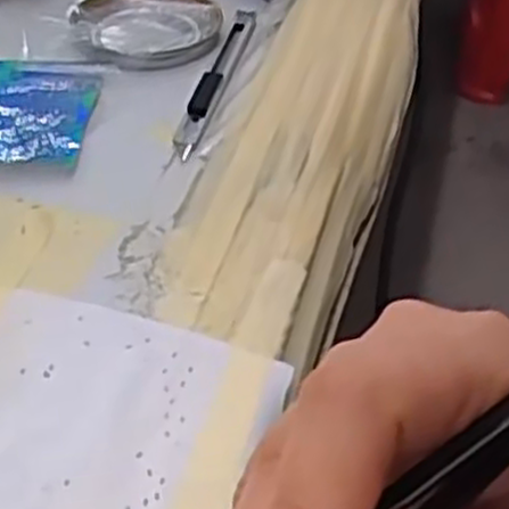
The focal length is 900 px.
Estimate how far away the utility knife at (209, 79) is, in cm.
43.9
